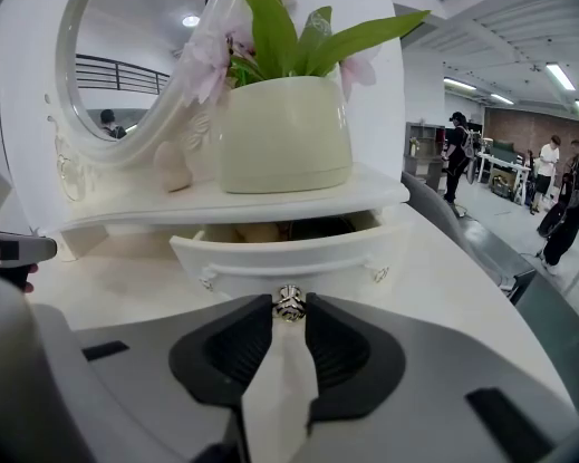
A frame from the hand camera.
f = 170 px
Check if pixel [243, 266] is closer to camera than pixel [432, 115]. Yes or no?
Yes

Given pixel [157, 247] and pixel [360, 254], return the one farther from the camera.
Pixel [157, 247]

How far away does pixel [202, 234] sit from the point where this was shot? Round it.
About 0.14 meters

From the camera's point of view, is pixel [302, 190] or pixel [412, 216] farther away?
Pixel [412, 216]

